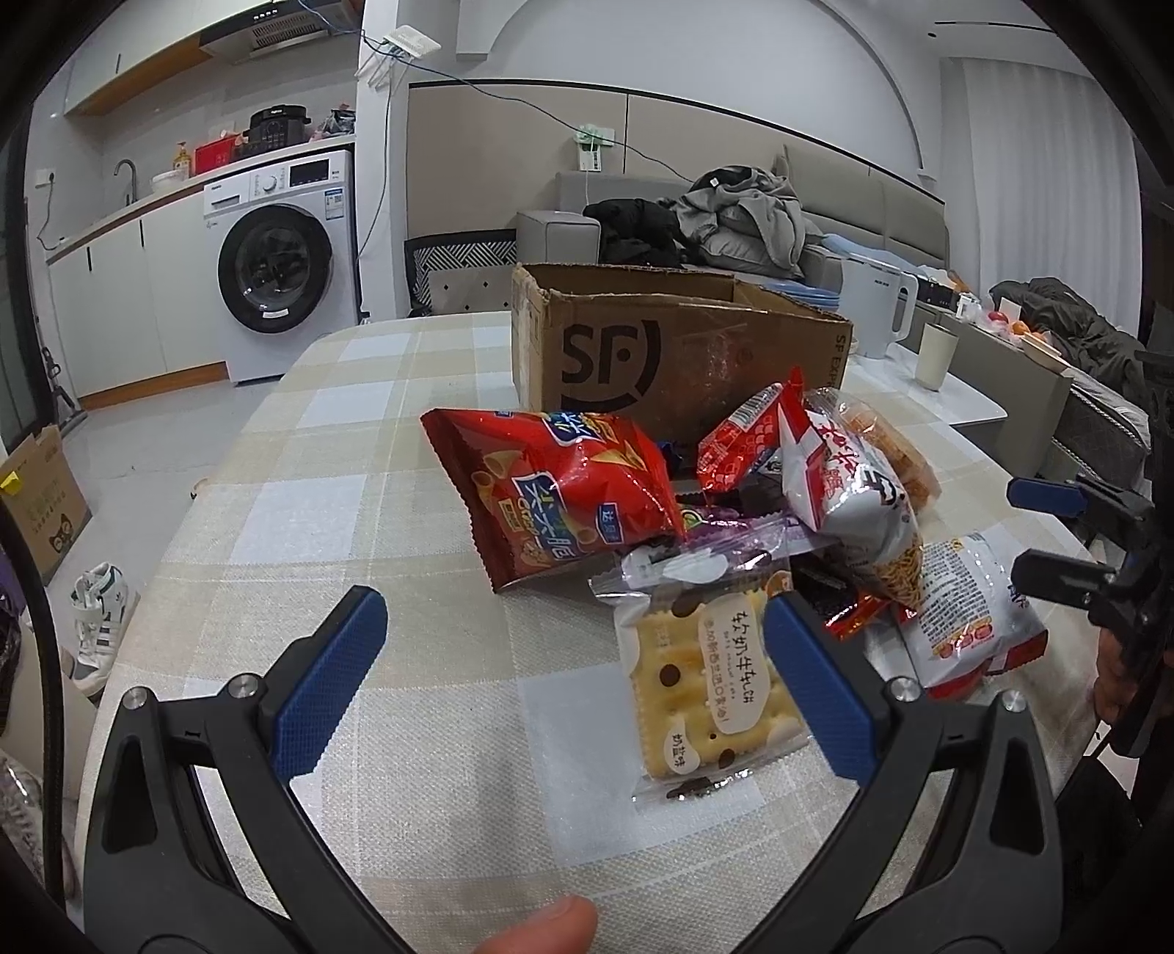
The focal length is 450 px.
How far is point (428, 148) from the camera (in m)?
2.027
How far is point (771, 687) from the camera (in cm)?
13.2
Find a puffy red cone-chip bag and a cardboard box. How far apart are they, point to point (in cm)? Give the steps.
Puffy red cone-chip bag: pixel (560, 488), depth ~ 15.5 cm
Cardboard box: pixel (666, 349), depth ~ 23.9 cm
Gap in the image plane ~ 9.1 cm
Depth gap = 23.9 - 15.5 = 8.4 cm
Distance = sqrt(gap in the image plane**2 + depth gap**2) = sqrt(9.1**2 + 8.4**2) = 12.4 cm
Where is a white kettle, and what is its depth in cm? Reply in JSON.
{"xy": [870, 289], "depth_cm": 93.2}
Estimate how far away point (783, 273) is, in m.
2.212
